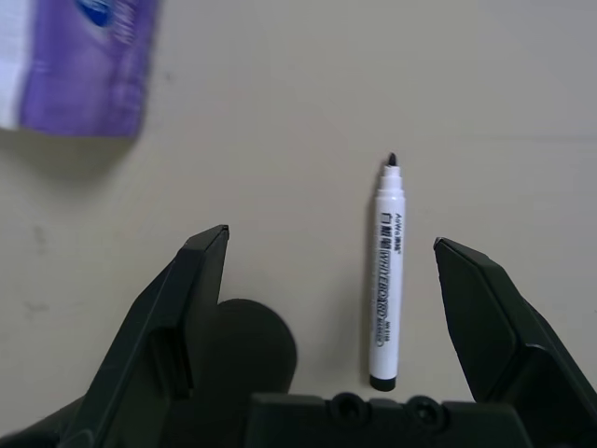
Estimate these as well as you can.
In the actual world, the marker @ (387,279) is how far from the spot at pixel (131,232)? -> approximately 0.152 m
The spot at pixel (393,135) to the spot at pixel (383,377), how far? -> approximately 0.123 m
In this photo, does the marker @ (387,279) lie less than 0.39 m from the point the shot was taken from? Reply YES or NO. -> YES
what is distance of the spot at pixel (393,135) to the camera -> approximately 0.179 m
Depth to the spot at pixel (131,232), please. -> approximately 0.220 m
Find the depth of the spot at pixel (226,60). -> approximately 0.189 m
